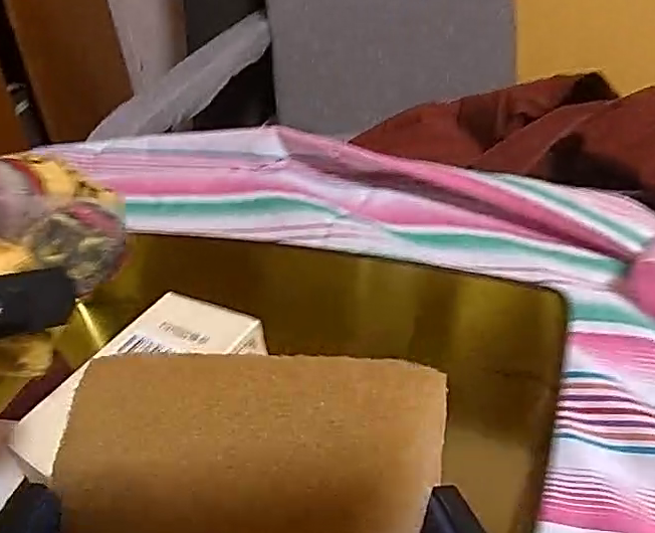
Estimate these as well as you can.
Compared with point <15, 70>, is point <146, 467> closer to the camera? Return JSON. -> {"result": true}
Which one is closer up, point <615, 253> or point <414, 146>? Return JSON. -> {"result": "point <615, 253>"}
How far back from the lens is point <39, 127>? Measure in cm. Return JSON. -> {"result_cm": 109.6}
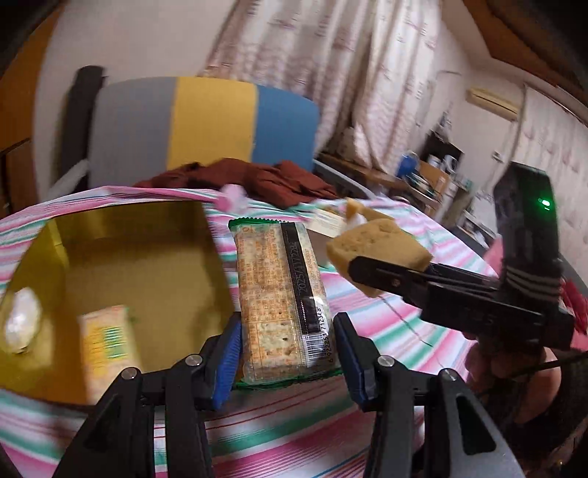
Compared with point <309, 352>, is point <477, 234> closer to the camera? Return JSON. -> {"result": false}
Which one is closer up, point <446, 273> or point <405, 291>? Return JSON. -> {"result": "point <405, 291>"}
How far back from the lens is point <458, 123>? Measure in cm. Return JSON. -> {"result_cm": 192.0}
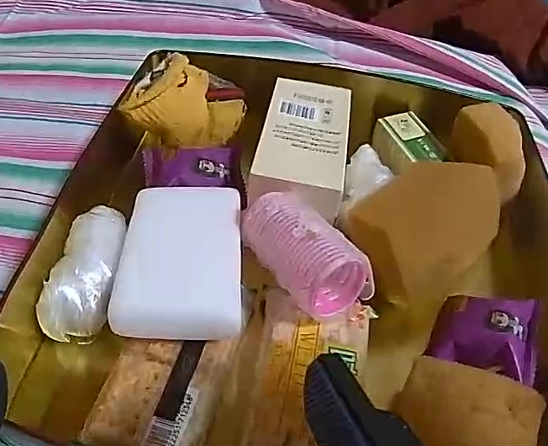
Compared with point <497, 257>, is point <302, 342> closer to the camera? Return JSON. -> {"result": true}
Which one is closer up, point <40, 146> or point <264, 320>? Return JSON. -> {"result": "point <264, 320>"}
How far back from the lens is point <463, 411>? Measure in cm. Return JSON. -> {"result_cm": 20.3}
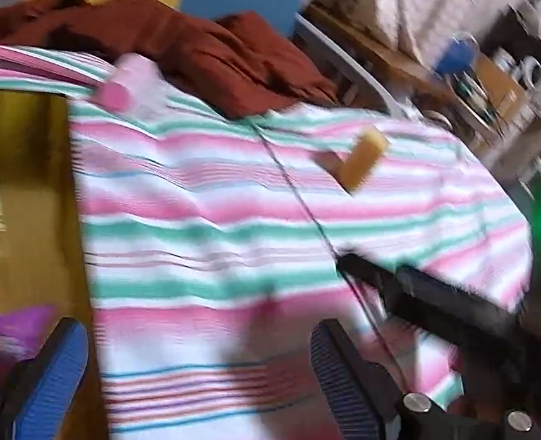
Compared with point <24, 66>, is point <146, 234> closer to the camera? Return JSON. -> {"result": true}
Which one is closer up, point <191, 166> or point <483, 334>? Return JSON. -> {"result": "point <483, 334>"}
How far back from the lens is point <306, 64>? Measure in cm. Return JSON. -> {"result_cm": 74.4}
